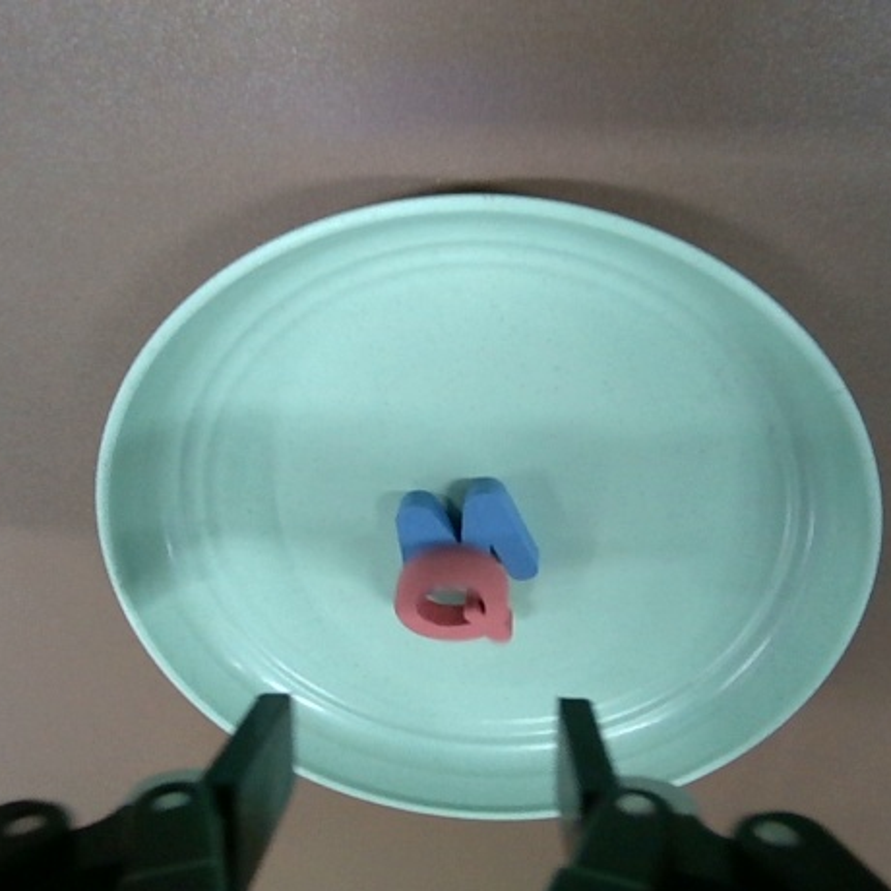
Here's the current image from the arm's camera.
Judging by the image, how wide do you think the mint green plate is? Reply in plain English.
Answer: The mint green plate: about 19.2 cm.
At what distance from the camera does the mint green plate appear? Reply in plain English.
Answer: Roughly 18.5 cm.
